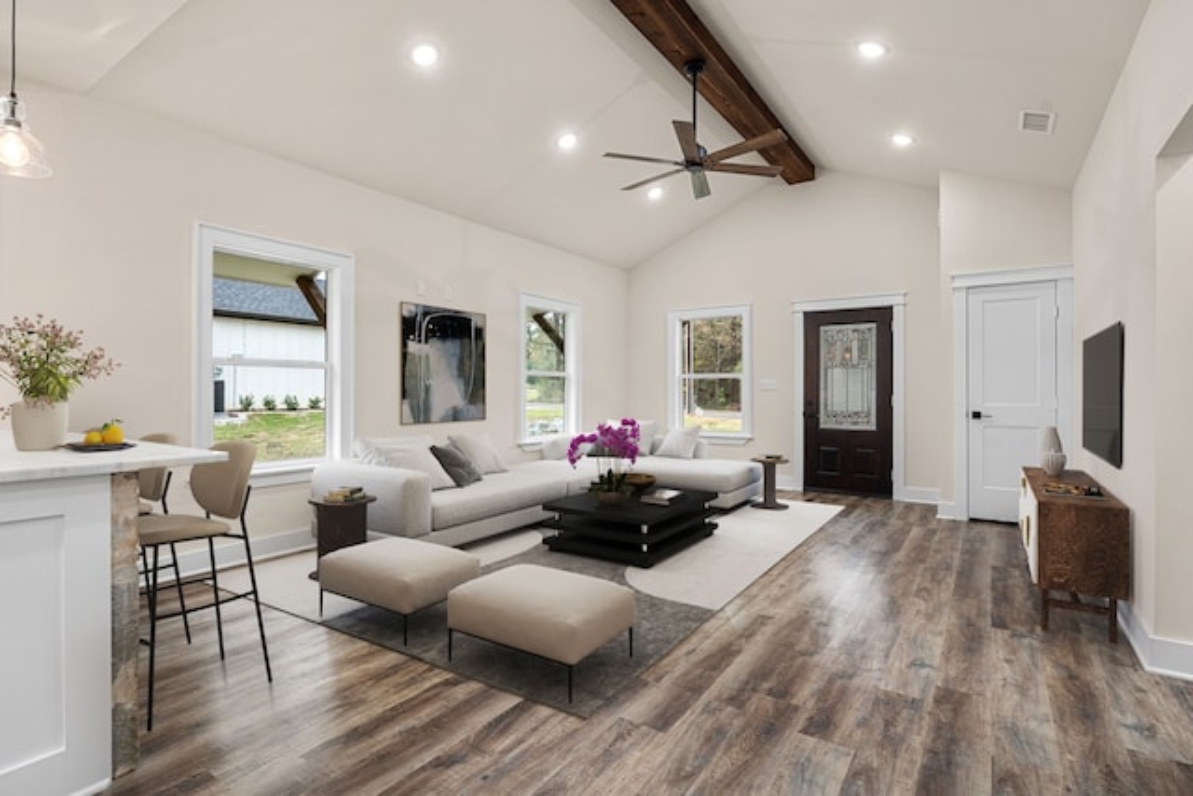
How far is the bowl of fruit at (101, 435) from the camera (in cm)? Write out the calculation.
Endpoints: (67, 447), (124, 433)
Actual size ~ 21.1 cm
Apparent size = sqrt((124 - 67)**2 + (447 - 433)**2) = 59 px
Focal length ~ 620 px
Distance = focal length * actual size / apparent size = 620 * 21.1 / 59 = 221.7 cm
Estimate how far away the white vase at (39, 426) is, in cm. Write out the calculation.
Endpoints: (10, 424), (68, 424)
Actual size ~ 19.6 cm
Apparent size = 68 - 10 = 58 px
Distance = focal length * actual size / apparent size = 620 * 19.6 / 58 = 209.5 cm
